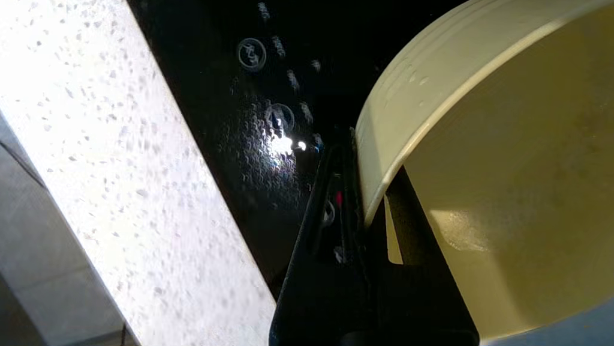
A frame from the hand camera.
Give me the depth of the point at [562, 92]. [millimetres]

Roughly 138 mm.

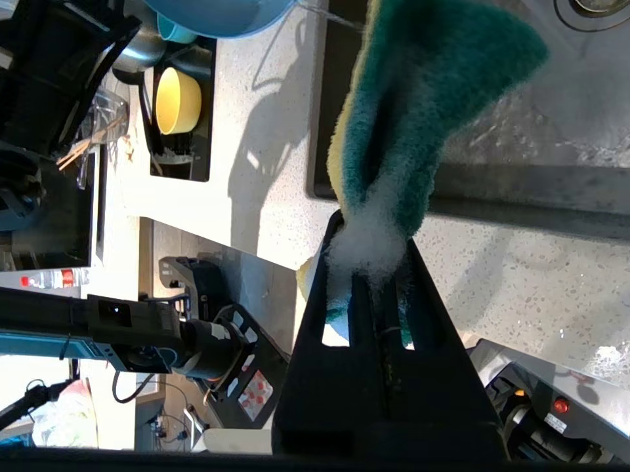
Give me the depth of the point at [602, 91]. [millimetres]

Roughly 475 mm.

